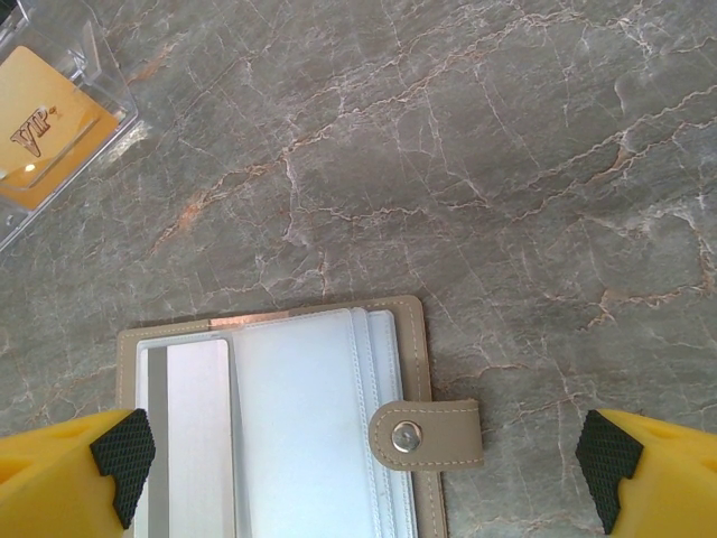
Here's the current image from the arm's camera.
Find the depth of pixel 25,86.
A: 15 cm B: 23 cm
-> B: 23 cm
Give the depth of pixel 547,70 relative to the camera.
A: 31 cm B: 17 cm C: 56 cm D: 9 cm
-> B: 17 cm
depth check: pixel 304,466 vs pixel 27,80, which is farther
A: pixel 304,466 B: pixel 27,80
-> B: pixel 27,80
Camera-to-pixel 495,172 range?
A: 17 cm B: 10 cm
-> A: 17 cm
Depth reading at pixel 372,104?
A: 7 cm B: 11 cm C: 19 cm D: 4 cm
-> C: 19 cm
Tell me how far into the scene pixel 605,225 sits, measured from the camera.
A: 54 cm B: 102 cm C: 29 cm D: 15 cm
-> D: 15 cm
